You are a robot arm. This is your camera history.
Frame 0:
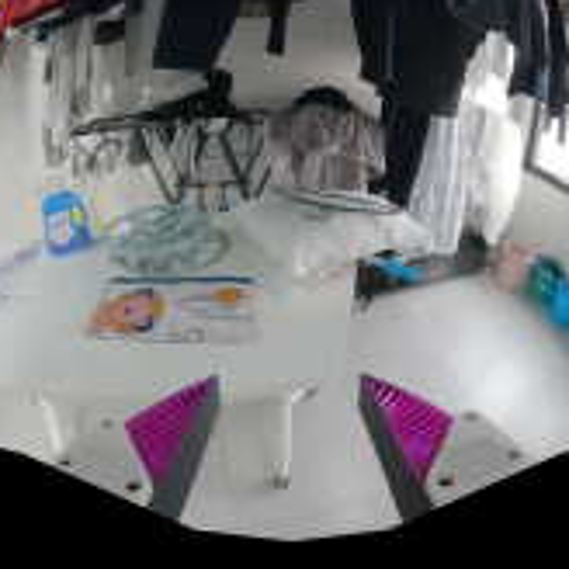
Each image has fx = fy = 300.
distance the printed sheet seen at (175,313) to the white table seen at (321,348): 29.2 cm
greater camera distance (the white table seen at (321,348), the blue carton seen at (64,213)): the blue carton
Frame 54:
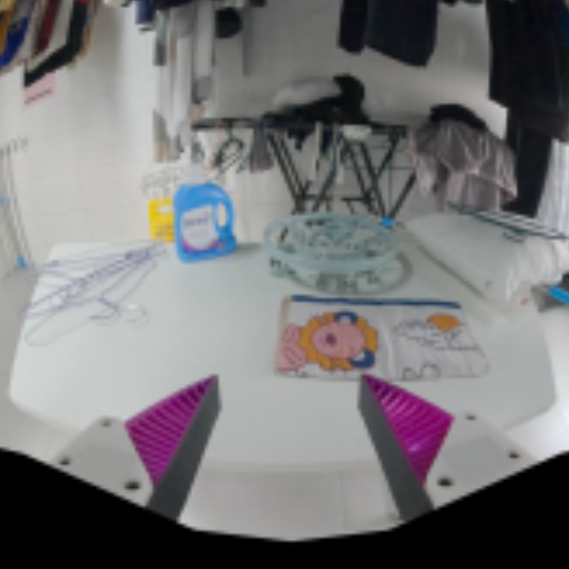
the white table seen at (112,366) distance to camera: 41.6 cm
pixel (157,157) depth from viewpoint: 109.1 cm
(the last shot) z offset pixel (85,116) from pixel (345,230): 66.0 cm
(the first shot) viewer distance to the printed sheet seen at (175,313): 58.0 cm
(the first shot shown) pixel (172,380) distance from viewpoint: 45.3 cm
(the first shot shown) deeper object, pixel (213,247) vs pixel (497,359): pixel (497,359)
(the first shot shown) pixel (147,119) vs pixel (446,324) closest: pixel (147,119)
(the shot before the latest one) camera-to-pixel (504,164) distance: 175.6 cm
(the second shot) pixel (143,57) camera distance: 126.6 cm
